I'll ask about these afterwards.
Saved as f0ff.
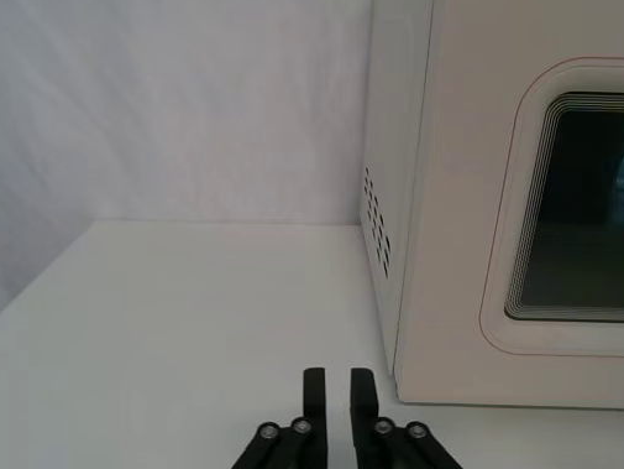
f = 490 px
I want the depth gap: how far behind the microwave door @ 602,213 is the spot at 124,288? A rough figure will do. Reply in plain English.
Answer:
Depth-wise, the spot at 124,288 exceeds the microwave door @ 602,213 by 19 centimeters.
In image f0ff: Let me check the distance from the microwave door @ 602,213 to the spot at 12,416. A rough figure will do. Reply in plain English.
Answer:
The 3D distance between the microwave door @ 602,213 and the spot at 12,416 comes to 36 centimeters.
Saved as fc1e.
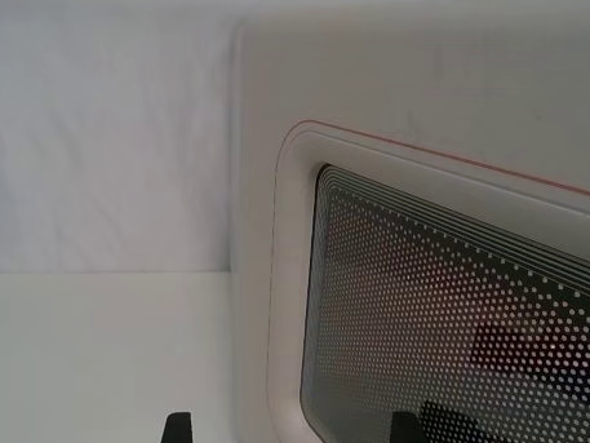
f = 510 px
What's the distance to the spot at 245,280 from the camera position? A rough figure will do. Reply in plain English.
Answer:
The spot at 245,280 lies at roughly 26 centimeters from the camera.
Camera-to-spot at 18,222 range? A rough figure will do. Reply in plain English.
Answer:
Looking through the camera, the spot at 18,222 is about 52 centimeters away.
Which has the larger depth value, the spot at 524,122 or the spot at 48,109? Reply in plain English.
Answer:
Checking the spot at 524,122 against the spot at 48,109, the farther from the camera turns out to be the spot at 48,109.
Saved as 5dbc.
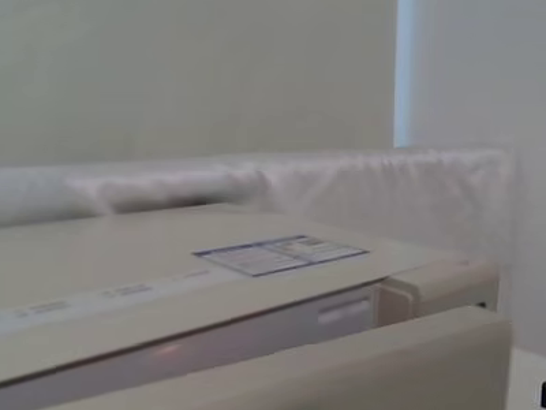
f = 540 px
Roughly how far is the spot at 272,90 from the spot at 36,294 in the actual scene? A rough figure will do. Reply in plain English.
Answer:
The spot at 272,90 and the spot at 36,294 are 56 centimeters apart.
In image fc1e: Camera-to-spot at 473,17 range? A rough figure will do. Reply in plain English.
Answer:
The picture puts the spot at 473,17 at a depth of 13 centimeters.
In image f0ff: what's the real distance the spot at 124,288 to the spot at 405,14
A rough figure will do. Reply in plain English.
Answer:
The actual distance between the spot at 124,288 and the spot at 405,14 is close to 32 centimeters.
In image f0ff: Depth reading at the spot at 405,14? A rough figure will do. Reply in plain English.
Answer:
The depth of the spot at 405,14 is 28 centimeters.
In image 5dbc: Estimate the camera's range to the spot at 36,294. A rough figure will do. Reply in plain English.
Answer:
The picture puts the spot at 36,294 at a depth of 25 centimeters.
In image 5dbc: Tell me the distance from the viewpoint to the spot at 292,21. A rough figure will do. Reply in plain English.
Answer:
The camera depth at the spot at 292,21 is 78 centimeters.
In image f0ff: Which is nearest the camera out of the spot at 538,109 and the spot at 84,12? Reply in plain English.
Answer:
When the spot at 538,109 and the spot at 84,12 are compared by distance to the camera, the closer is the spot at 538,109.
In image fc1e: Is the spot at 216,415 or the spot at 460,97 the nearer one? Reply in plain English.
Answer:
Looking at the spot at 216,415 and the spot at 460,97, what sits nearer the lens is the spot at 460,97.
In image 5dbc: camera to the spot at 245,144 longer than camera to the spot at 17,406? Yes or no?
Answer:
yes
